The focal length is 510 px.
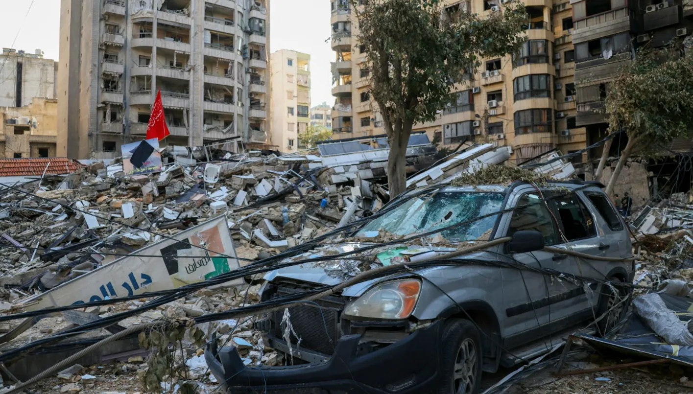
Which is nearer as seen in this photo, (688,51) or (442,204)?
(442,204)

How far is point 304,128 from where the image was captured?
75.1 meters

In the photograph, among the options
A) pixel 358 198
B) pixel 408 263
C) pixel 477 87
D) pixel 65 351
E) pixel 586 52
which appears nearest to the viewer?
pixel 408 263

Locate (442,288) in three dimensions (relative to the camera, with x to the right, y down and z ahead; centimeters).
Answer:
(69, 65, 363)

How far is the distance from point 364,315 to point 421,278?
486mm

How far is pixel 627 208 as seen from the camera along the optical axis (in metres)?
22.5

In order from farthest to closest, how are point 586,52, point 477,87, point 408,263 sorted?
point 477,87, point 586,52, point 408,263

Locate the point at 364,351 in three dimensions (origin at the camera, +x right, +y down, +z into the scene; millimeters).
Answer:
(115, 1006, 3324)

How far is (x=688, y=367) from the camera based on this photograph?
14.0 ft

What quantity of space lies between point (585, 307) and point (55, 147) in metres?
52.3

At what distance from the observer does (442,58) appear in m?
10.8

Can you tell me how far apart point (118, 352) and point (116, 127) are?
40289 millimetres

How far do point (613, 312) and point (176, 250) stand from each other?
5.86 meters

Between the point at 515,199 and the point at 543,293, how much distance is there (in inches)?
34.6

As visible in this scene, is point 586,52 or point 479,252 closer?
point 479,252

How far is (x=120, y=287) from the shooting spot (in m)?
7.08

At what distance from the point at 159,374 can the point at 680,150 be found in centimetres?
2809

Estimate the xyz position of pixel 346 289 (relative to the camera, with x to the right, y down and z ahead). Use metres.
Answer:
(0.00, 0.66, 3.59)

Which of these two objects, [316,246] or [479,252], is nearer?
[479,252]

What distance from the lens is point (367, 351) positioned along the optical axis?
3.33m

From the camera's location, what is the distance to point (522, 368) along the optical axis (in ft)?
14.3

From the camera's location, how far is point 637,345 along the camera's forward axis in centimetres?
466

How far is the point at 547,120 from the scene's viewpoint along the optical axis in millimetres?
34688
